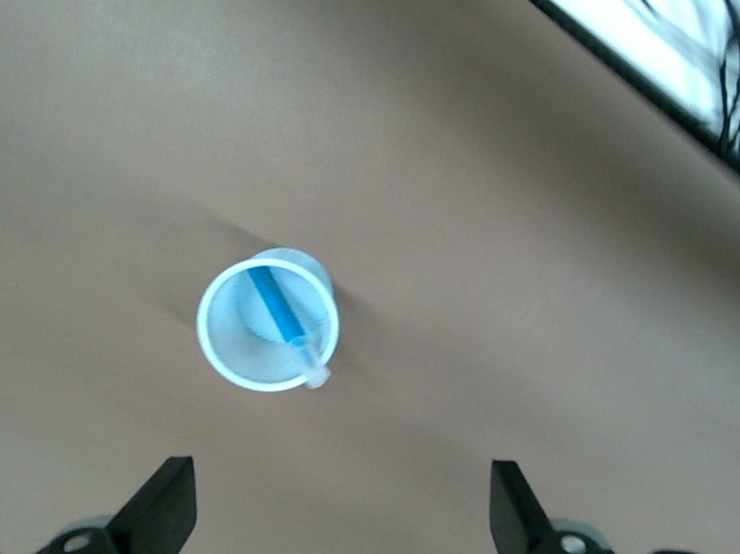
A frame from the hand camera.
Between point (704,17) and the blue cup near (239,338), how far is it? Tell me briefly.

The estimated distance from point (704,17) to the blue cup near (239,338) is 44.8 centimeters.

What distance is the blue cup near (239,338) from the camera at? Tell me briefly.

The distance between the lens and the blue cup near (239,338) is 37.9 centimeters.

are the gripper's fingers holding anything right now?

no, there's nothing between the gripper's fingers.

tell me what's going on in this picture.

a pale blue cup with a blue marker-like stick inside it sits on a plain beige-grey surface. two dark gripper fingers poke in from the bottom edge. in the top right corner, past a dark edge, there's a bright area with some dark cables.

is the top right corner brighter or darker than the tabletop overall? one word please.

brighter

